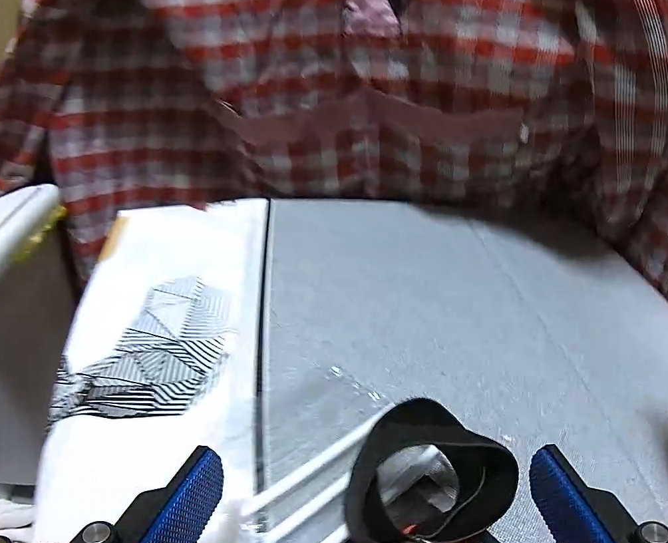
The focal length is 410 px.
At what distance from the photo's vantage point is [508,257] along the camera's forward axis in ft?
1.13

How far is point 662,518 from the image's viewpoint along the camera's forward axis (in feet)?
0.42

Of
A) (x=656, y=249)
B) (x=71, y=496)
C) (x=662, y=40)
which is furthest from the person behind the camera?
(x=656, y=249)

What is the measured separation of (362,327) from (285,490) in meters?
0.12

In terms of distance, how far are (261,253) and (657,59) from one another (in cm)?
33.8

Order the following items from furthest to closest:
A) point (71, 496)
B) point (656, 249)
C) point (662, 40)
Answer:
point (656, 249) > point (662, 40) > point (71, 496)

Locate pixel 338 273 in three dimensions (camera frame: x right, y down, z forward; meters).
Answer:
(0.004, 0.002, 0.295)

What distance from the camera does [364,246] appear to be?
1.093 feet

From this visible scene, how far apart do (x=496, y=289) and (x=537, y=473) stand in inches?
8.77

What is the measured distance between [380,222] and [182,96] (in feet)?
0.84

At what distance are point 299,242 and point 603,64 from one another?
0.935 ft

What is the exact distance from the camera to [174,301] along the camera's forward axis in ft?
0.81

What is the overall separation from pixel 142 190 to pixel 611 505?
0.49 meters

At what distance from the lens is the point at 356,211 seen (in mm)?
393

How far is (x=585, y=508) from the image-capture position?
0.07 metres

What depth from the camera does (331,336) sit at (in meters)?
0.24

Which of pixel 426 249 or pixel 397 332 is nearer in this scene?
pixel 397 332

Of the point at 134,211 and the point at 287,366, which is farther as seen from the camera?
the point at 134,211

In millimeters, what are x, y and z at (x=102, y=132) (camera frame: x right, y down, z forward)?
(-254, -160, 383)

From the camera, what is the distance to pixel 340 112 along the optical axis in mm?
378

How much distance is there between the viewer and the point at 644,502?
0.14m

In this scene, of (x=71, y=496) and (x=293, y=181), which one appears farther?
(x=293, y=181)

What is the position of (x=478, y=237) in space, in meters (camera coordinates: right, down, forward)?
(0.135, -0.034, 0.372)
